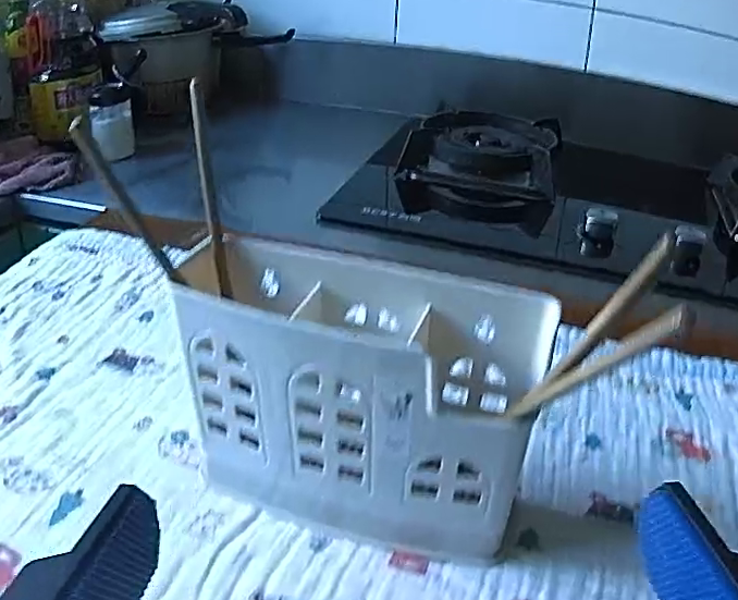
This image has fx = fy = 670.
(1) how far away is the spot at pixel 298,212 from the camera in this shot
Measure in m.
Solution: 0.787
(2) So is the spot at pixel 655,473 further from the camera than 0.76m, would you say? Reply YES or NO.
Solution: NO
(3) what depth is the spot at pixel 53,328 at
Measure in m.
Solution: 0.545
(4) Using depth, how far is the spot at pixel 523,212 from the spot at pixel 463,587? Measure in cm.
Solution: 55.5
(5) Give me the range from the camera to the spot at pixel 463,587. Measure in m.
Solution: 0.339
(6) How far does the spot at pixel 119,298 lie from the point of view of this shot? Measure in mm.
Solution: 589
